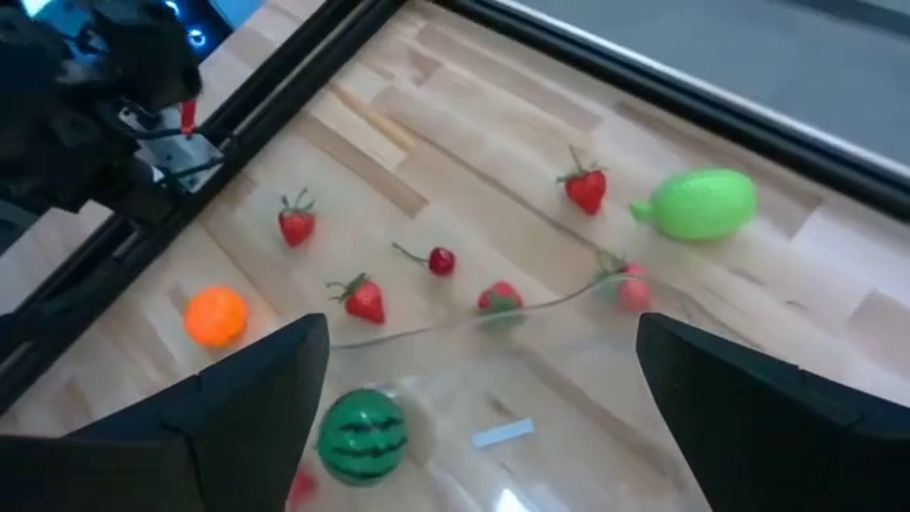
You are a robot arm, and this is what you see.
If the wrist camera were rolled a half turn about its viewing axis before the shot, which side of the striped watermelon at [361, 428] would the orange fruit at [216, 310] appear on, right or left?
Right.
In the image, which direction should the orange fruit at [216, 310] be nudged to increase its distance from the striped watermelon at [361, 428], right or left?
Left.
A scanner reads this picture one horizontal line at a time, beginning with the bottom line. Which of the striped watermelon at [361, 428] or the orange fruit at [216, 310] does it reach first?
The striped watermelon.
